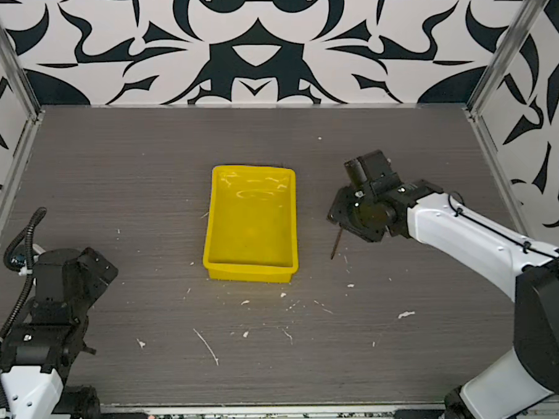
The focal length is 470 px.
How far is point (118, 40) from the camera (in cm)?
113.1
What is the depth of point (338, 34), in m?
1.125
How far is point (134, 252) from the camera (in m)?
0.974
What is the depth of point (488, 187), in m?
1.097
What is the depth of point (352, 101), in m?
1.277
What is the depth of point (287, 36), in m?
1.125
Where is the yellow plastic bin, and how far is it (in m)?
(250, 236), 0.992 m
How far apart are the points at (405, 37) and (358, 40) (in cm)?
10.9
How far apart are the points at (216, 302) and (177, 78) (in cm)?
58.5
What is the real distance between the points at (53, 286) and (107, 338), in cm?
30.0
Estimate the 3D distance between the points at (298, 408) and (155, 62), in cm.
82.6
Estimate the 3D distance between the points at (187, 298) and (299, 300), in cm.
21.7
